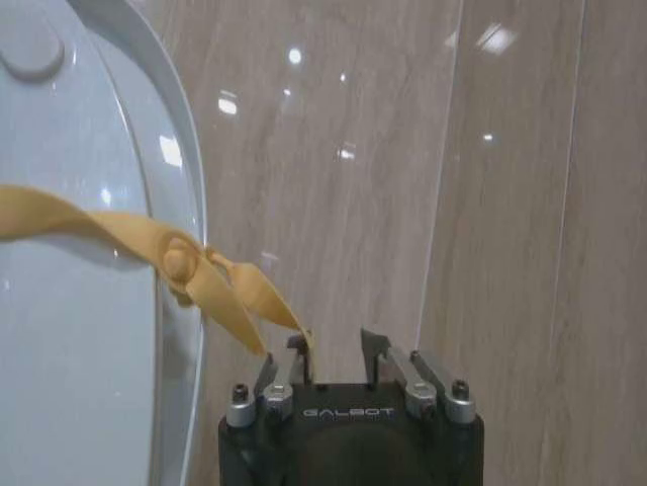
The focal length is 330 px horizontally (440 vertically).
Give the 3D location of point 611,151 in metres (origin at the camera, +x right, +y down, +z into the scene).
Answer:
(0.286, -0.070, 0.328)

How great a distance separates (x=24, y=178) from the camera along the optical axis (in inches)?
5.64

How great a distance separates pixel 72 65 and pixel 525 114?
0.483 m

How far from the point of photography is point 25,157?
0.478ft

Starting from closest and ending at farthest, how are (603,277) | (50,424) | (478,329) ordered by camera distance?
(50,424) < (603,277) < (478,329)

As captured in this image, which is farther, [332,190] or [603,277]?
[332,190]

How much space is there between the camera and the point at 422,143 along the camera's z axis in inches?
22.74

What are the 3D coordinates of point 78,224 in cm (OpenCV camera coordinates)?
(-10.5, -0.7, 13.8)

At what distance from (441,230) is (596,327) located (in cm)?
26.8

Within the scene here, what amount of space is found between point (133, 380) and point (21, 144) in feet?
0.316

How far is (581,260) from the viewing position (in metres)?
0.325

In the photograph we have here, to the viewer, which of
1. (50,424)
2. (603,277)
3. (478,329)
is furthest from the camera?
(478,329)

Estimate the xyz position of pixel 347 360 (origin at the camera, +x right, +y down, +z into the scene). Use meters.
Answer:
(0.033, 0.137, 0.520)

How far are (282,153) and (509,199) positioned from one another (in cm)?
33.1

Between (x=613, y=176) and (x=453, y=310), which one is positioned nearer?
(x=613, y=176)

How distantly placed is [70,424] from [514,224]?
1.468ft

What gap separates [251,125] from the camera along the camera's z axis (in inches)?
20.38

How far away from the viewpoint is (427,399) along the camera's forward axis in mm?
125

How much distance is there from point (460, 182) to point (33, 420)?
0.530 meters

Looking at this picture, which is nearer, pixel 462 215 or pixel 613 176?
pixel 613 176

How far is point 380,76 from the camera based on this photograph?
0.570m

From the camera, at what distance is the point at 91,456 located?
12.0cm

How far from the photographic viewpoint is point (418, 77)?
0.584m
